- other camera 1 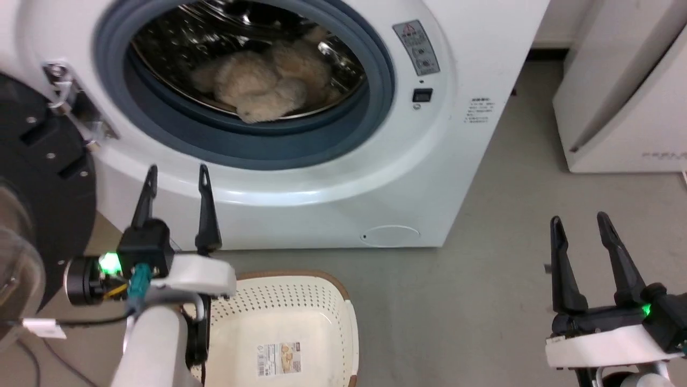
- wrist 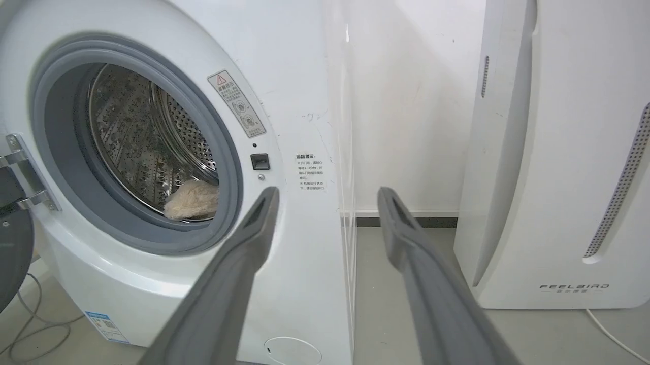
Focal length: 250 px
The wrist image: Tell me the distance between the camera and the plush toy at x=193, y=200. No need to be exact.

485 millimeters

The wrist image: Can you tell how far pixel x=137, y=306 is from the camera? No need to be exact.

485 millimeters

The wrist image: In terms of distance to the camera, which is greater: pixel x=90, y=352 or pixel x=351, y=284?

Pixel x=90, y=352

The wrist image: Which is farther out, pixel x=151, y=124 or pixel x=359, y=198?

Pixel x=359, y=198

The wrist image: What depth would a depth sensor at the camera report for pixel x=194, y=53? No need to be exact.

272 millimeters

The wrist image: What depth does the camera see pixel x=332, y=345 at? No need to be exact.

449 millimeters

